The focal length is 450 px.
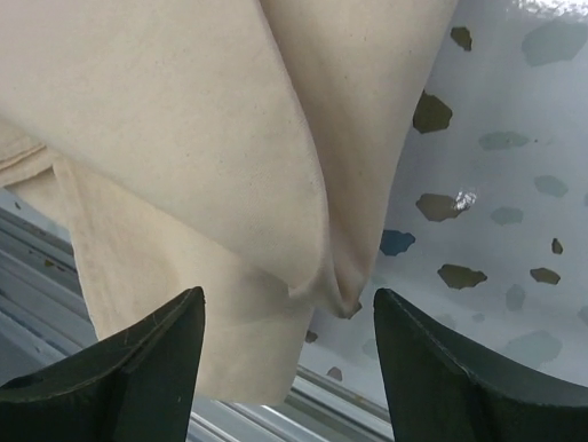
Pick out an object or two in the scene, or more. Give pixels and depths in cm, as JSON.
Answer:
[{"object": "pack", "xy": [148, 101], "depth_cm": 15.3}]

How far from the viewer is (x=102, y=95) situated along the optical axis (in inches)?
6.40

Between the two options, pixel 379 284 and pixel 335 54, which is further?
pixel 379 284

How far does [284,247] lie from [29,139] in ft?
0.556

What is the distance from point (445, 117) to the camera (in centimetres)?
17.8

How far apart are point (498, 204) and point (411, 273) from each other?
47 millimetres

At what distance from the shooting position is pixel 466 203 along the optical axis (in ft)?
0.593

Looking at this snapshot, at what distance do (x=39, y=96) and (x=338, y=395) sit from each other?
0.197 meters

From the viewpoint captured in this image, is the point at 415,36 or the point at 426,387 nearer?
the point at 426,387

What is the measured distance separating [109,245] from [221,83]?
0.329 ft

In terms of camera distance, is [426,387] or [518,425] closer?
[518,425]

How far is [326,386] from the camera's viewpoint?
0.239 meters

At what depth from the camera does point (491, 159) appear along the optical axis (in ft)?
0.566

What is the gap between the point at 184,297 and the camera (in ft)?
0.432

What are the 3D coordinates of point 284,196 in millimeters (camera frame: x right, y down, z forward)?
(-3, -7, 136)

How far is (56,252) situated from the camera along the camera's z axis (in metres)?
0.341

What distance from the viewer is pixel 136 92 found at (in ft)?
0.508

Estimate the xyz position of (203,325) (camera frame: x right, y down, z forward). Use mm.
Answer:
(-29, 34, 144)
